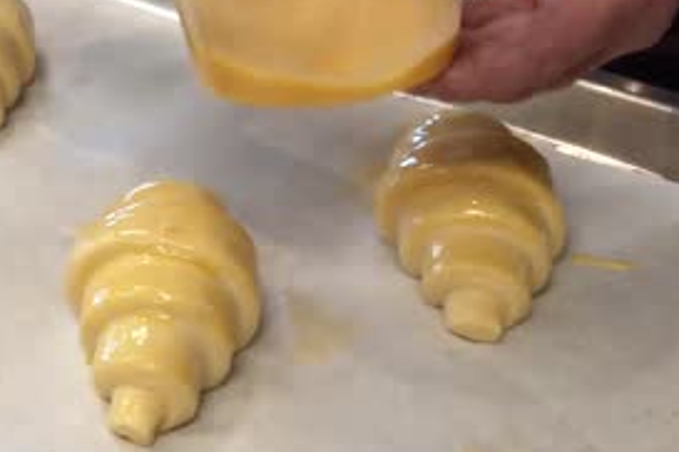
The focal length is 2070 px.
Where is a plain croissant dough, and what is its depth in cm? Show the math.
Location: (162, 304)
Edge pixels: (143, 443), (177, 182)
Apparent size = sqrt((177 - 143)**2 + (443 - 182)**2) = 263 px
Actual size ~ 9.8 cm
Distance from the camera = focal length * actual size / apparent size = 2070 * 9.8 / 263 = 77.1 cm
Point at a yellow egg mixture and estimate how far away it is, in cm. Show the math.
Location: (314, 26)
Edge pixels: (185, 18), (456, 31)
Apparent size = sqrt((456 - 185)**2 + (31 - 18)**2) = 271 px
Actual size ~ 10.0 cm
Distance from the camera = focal length * actual size / apparent size = 2070 * 10.0 / 271 = 76.4 cm
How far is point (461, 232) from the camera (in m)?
0.80
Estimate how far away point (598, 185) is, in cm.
86.0
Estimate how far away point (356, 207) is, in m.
0.86
